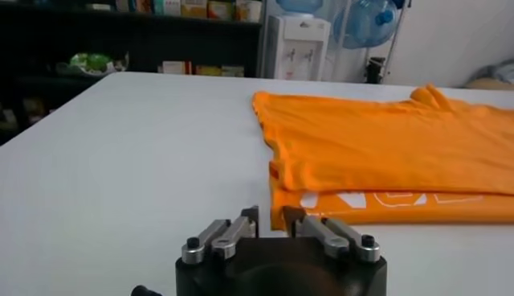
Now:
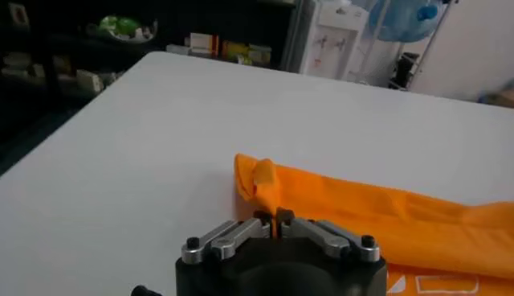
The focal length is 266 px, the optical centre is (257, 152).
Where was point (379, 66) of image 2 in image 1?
[350, 73]
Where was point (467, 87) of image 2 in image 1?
[434, 83]
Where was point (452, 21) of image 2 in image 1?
[409, 24]
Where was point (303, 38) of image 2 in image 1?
[273, 53]
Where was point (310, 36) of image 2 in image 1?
[279, 51]
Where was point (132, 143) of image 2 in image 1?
[86, 153]
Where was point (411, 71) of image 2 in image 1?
[380, 74]
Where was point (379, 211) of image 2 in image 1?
[350, 186]
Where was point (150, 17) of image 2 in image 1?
[121, 51]
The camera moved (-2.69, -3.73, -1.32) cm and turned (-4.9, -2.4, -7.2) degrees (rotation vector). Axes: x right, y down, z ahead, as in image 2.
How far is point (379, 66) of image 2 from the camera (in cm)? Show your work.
Same point in image 1: (350, 73)
Lens distortion: small
Without the rotation = (350, 73) rotated by (4.9, 2.4, 7.2) degrees = (377, 60)
Shift in y = 60 - 66 = -6 px, too small to triangulate
Depth by eye ≈ 186.7 cm
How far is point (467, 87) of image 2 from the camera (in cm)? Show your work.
Same point in image 1: (434, 83)
Lens distortion: small
Without the rotation = (434, 83) rotated by (4.9, 2.4, 7.2) degrees = (464, 81)
Shift in y = 81 - 87 = -6 px, too small to triangulate
Depth by eye ≈ 200.0 cm
